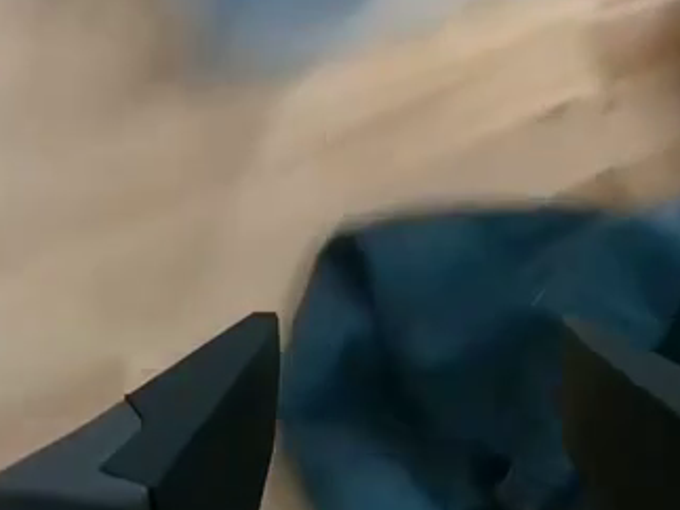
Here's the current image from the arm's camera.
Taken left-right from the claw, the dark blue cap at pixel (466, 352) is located 3 centimeters right.
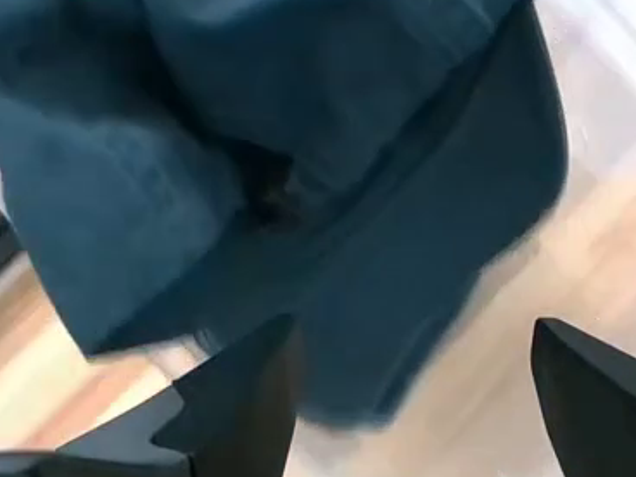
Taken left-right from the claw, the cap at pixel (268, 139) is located 5 centimeters left.
